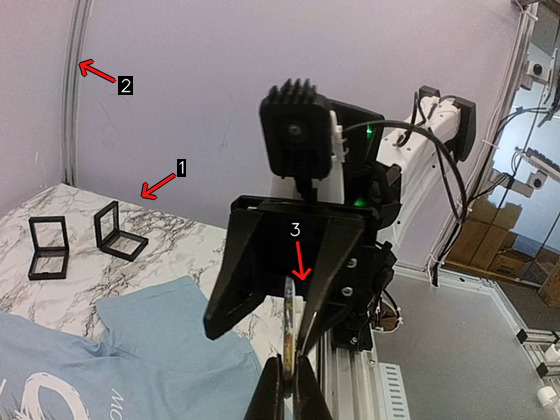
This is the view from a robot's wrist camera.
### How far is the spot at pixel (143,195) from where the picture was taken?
27.6 in.

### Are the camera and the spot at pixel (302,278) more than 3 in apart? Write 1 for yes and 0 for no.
1

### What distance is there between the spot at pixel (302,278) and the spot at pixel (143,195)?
25.0 in.

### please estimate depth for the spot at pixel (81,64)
22.4 in.

